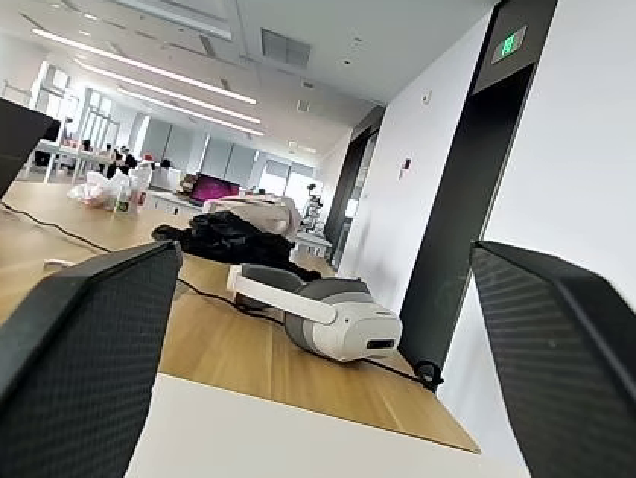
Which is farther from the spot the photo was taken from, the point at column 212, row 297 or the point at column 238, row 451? point at column 212, row 297
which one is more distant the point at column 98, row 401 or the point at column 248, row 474 point at column 248, row 474
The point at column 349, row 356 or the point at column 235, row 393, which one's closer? point at column 235, row 393
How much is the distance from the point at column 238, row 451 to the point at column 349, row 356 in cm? 26.5
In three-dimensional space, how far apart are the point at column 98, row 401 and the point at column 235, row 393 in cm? 39.4
